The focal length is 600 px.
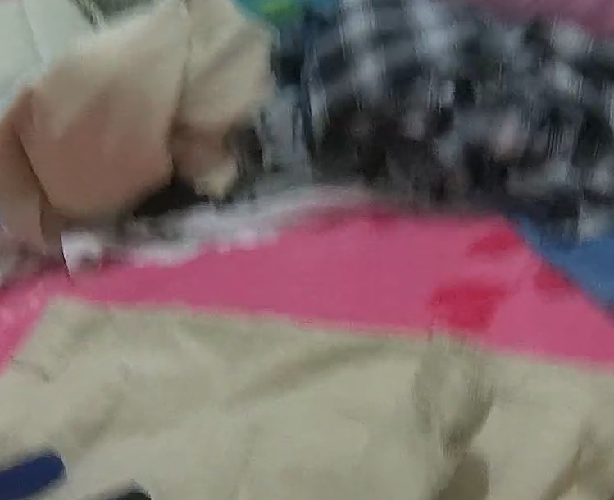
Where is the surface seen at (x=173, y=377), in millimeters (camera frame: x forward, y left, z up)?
(321, 73, -65)

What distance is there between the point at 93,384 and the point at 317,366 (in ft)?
0.42

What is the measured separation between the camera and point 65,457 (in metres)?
0.28

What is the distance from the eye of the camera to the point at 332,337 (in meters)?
0.31

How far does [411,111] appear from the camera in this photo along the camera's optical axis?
19.58 inches

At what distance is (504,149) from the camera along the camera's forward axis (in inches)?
17.76

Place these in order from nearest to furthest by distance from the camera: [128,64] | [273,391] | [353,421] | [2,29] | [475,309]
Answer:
1. [353,421]
2. [273,391]
3. [475,309]
4. [128,64]
5. [2,29]

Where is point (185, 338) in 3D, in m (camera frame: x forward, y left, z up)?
(0.345, 0.070, -0.048)

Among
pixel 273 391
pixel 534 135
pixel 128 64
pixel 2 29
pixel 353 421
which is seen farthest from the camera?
pixel 2 29

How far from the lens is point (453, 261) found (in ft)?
1.42

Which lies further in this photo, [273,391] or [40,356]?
[40,356]

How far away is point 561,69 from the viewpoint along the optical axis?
454 millimetres

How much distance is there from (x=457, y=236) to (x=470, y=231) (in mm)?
12

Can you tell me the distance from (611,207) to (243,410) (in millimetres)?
325

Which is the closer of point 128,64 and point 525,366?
point 525,366

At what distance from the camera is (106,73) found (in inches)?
21.15

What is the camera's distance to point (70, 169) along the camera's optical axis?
0.58 meters

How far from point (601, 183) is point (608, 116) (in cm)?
5.6

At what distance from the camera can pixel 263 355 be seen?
1.040 ft

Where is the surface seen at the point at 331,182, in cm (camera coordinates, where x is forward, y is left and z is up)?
(59.3, -2.2, 6.5)

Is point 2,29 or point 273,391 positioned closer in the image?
point 273,391

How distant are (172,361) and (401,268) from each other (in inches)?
7.29

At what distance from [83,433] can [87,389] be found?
0.106ft
